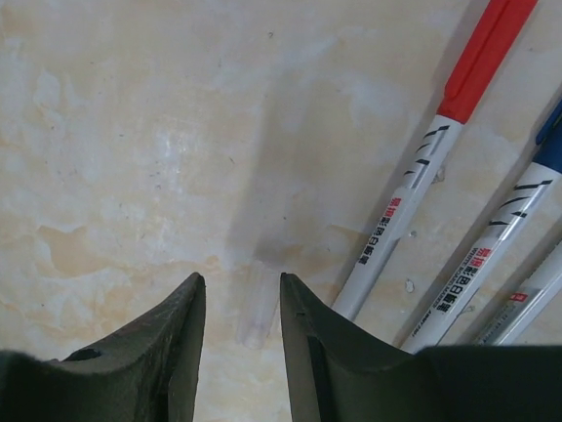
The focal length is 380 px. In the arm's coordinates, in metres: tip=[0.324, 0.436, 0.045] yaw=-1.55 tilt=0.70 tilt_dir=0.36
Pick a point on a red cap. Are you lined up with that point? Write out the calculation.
Red cap: pixel (503, 19)
Spot straight below the gripper: (260, 260)
Gap right in the image ≈ 0.081 m
Gap up in the image ≈ 0.090 m
Image right, in the arm's axes = (cos(yaw), sin(yaw)) = (cos(-1.55), sin(-1.55)) = (0.021, -1.000)
Image up, in the arm's axes = (-sin(yaw), cos(yaw)) = (1.000, 0.021)
Move = gap right · image right + gap up · image up = 0.081 · (0.021, -1.000) + 0.090 · (1.000, 0.021) = (0.092, -0.079) m
New position = tip + move = (0.324, 0.436) + (0.092, -0.079) = (0.416, 0.357) m
Distance to move = √(0.092² + (-0.079)²) = 0.121 m
Lined up (within 0.02 m)? 0.121 ≥ 0.02, so no
